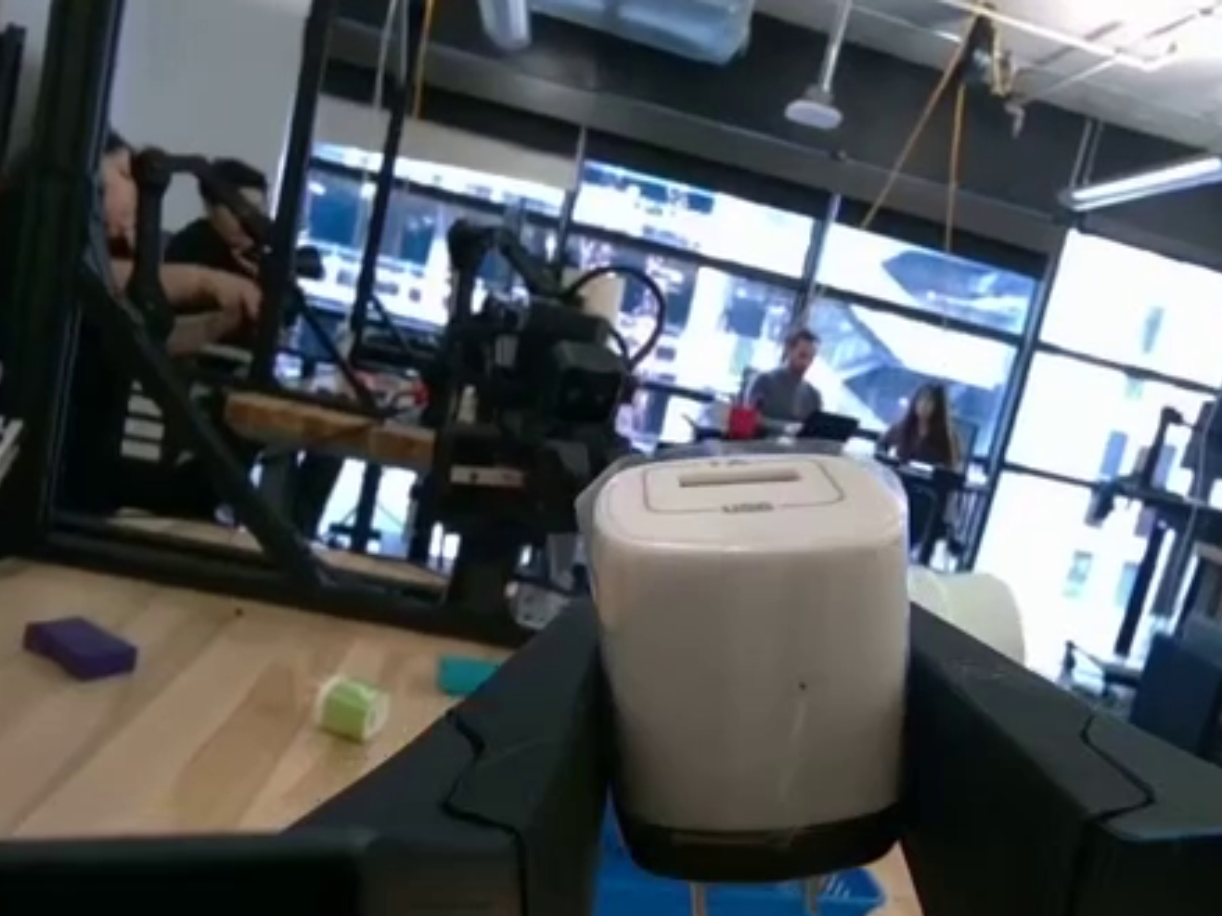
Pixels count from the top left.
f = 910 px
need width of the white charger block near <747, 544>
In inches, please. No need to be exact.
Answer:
1 inch
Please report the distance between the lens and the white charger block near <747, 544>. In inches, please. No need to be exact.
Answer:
3 inches
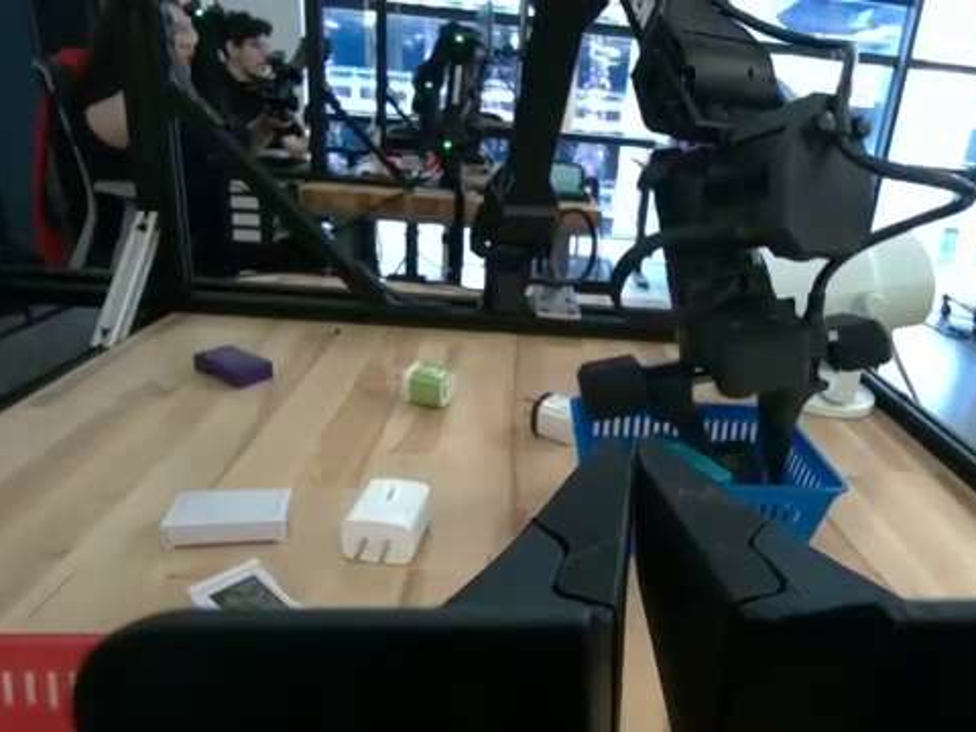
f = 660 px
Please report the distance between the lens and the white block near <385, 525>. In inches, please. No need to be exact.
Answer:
14 inches
